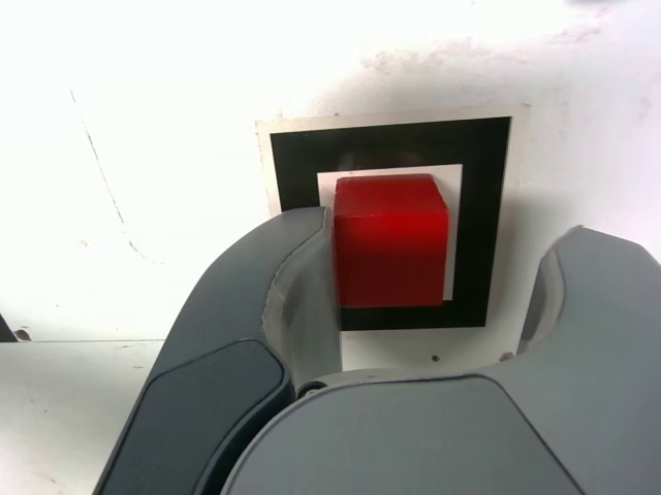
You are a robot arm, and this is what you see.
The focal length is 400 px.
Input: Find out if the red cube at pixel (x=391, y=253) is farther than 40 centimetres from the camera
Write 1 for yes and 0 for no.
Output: 0
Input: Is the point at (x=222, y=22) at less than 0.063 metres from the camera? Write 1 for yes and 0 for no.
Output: 0
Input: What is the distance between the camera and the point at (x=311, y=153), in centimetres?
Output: Roughly 17.0 centimetres.
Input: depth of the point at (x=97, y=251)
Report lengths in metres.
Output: Roughly 0.201 metres.
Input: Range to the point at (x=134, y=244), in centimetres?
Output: Roughly 19.8 centimetres.
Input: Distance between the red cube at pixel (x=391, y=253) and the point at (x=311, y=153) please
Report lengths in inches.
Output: Roughly 2.3 inches.
